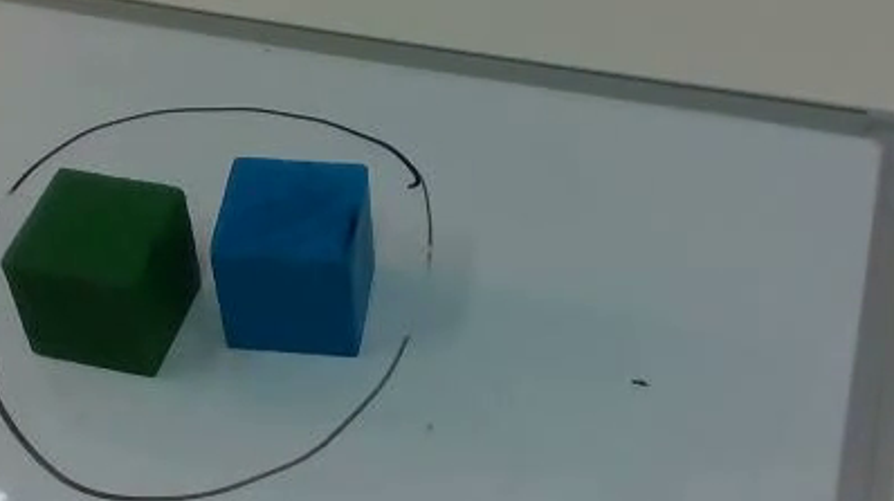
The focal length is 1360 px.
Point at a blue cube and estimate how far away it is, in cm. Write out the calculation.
Location: (295, 254)
Edge pixels: (288, 351), (297, 161)
Size in pixels = √((297 - 288)² + (351 - 161)²) = 190 px
Real size ≈ 6.7 cm
Distance from the camera = focal length × real size / size in pixels = 1360 × 6.7 / 190 = 48.0 cm
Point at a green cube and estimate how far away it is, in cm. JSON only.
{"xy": [104, 268], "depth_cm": 45.8}
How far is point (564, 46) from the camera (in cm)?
61.4
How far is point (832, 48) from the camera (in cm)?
60.2
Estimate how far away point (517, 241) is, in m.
0.527
